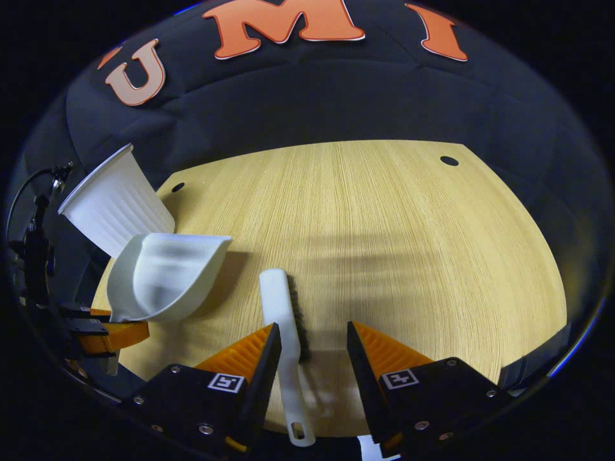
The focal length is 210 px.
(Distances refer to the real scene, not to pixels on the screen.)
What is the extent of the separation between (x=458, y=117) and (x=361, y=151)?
35.3 cm

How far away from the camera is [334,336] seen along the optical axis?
8.16 inches

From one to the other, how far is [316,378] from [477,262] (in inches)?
11.15

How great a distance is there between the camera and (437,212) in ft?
0.993

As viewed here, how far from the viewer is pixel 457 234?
0.873ft

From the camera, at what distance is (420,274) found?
23.8 cm

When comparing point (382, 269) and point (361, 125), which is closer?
point (382, 269)

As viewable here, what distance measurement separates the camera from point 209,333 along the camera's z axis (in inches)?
8.84

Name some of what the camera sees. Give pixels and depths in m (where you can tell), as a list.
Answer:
- broom (281, 307): 0.211 m
- bin (113, 205)
- table (407, 256): 0.260 m
- dustpan (164, 275)

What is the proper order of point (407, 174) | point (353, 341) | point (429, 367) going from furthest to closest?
point (407, 174), point (353, 341), point (429, 367)

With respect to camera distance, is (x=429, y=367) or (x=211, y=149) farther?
(x=211, y=149)

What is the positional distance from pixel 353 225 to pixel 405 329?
0.618 feet

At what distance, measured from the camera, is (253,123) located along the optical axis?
0.478 metres

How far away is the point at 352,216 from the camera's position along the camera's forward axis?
326 mm

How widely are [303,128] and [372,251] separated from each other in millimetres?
438

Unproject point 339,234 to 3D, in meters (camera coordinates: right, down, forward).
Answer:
(0.049, 0.007, 0.306)

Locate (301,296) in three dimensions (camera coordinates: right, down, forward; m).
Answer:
(-0.008, 0.096, 0.249)

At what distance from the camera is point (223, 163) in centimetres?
55.8
